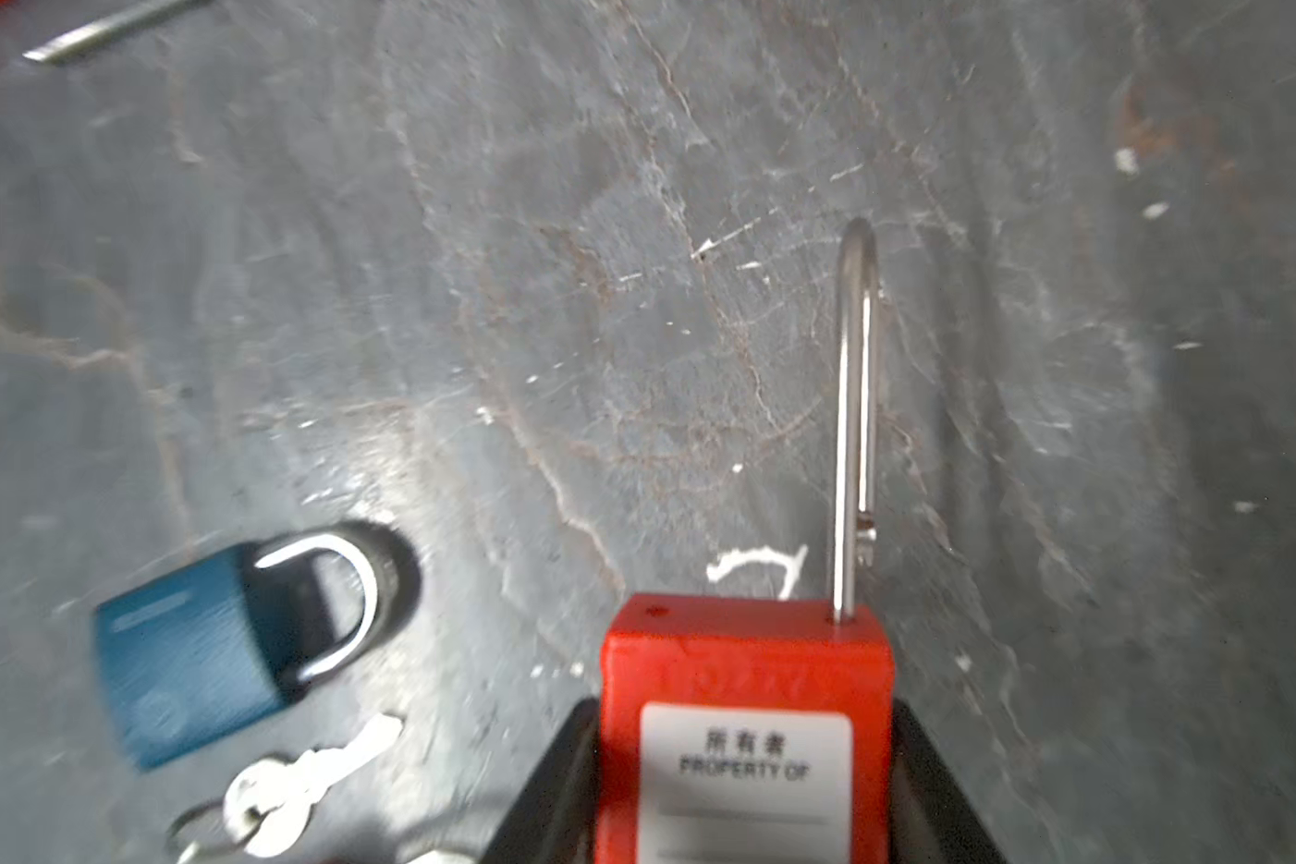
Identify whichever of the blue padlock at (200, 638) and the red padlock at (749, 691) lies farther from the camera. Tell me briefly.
The blue padlock is further away.

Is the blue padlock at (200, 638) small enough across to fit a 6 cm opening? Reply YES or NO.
YES.

